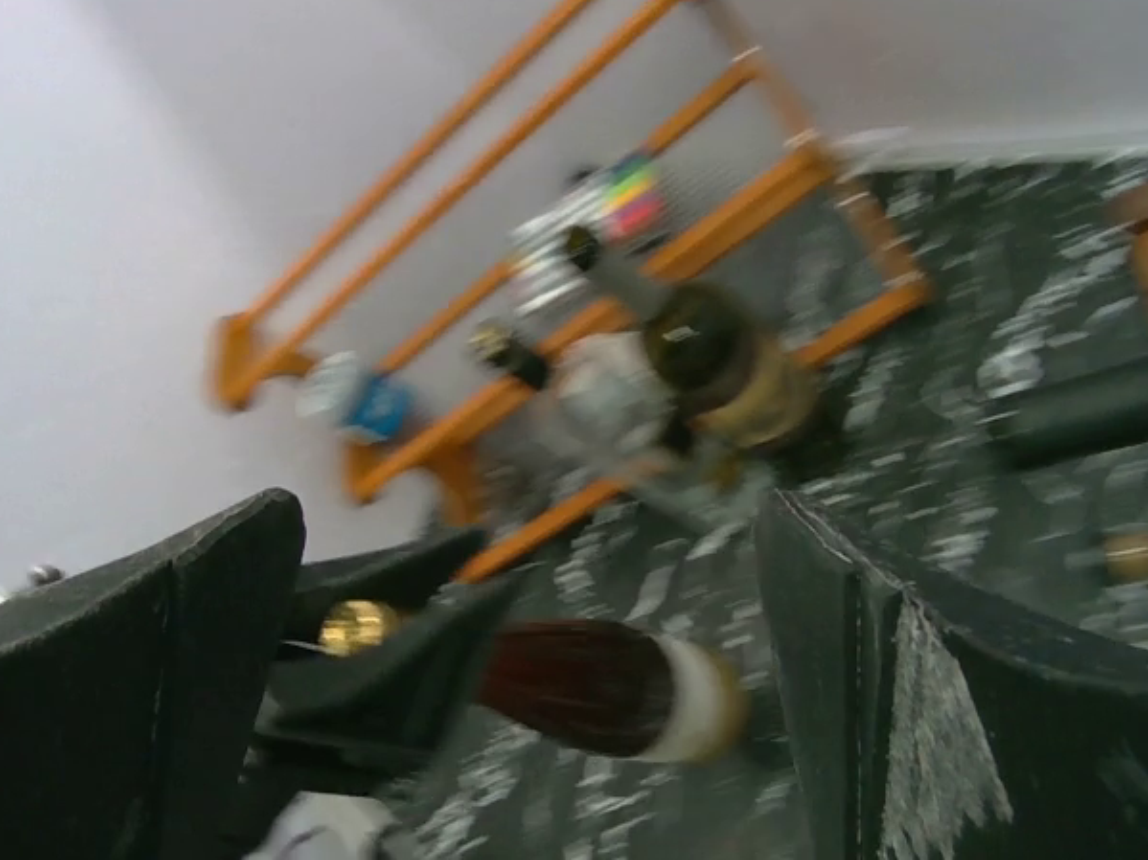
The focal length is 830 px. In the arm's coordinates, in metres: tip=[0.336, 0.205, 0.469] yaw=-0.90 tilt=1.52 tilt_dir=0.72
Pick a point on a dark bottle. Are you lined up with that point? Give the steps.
Dark bottle: at (742, 385)
Spot straight below the gripper: (1135, 819)
Offset right in the picture ≈ -0.098 m
Offset up in the picture ≈ 0.243 m
Picture right, in the arm's axes = (cos(yaw), sin(yaw)) = (cos(-0.90), sin(-0.90)) = (0.622, -0.783)
Picture up, in the arm's axes = (-sin(yaw), cos(yaw)) = (0.783, 0.622)
Move = offset right × picture right + offset up × picture up = -0.098 × (0.622, -0.783) + 0.243 × (0.783, 0.622) = (0.129, 0.228) m
Goal = tip + move = (0.336, 0.205) + (0.129, 0.228) = (0.465, 0.433) m
Distance to move = √(0.129² + 0.228²) = 0.262 m
Lined up (within 0.02 m)? 0.262 ≥ 0.02, so no
